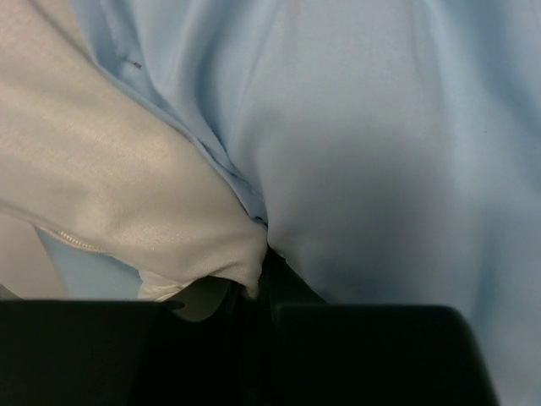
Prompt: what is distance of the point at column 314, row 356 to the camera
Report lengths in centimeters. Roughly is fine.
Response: 3 centimeters

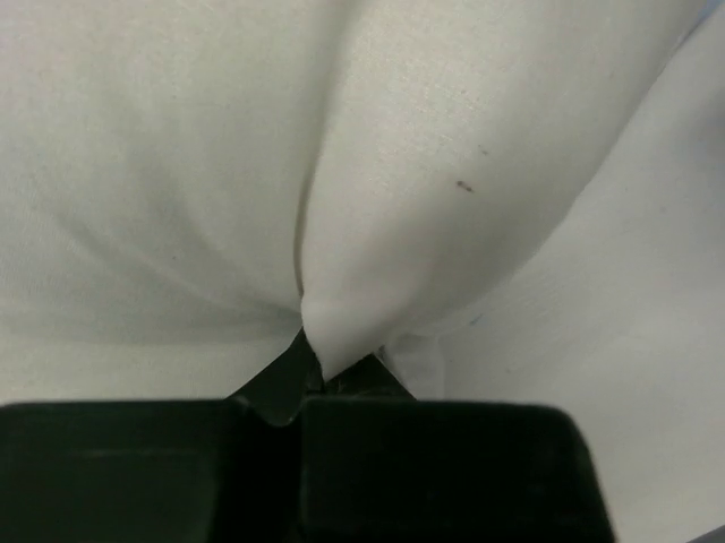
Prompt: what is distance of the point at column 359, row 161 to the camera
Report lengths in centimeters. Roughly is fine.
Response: 19 centimeters

